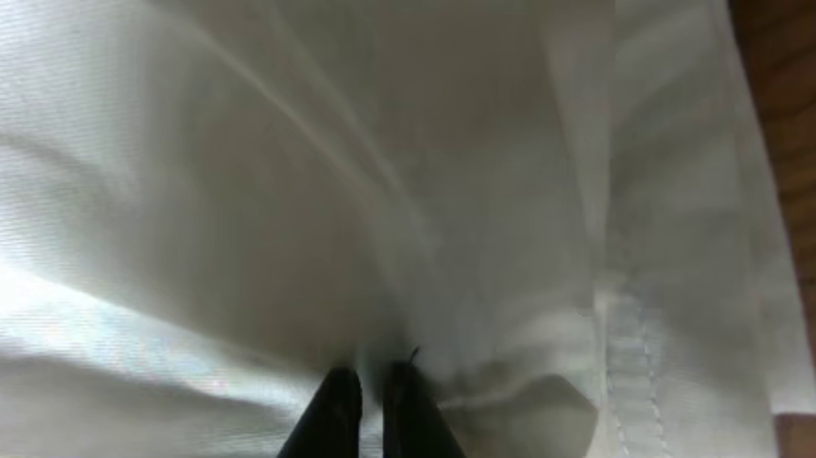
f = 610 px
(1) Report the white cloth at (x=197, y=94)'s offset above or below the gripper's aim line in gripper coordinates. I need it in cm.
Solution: Up by 4.9 cm.
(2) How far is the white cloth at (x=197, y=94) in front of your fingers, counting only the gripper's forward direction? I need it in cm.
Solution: About 1.0 cm.
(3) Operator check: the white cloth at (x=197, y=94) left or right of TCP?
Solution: Left.
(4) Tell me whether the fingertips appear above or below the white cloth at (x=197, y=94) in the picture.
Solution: Below.
